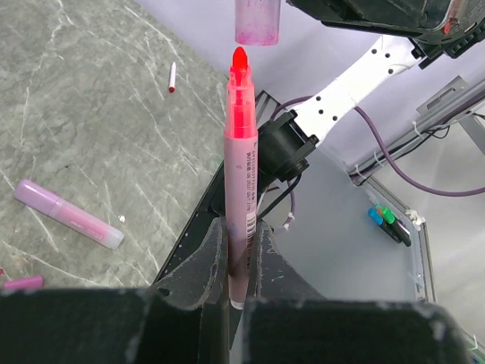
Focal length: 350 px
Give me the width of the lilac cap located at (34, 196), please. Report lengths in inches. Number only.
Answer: 0.9
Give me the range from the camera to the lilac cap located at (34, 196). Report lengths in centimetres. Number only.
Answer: 36.0
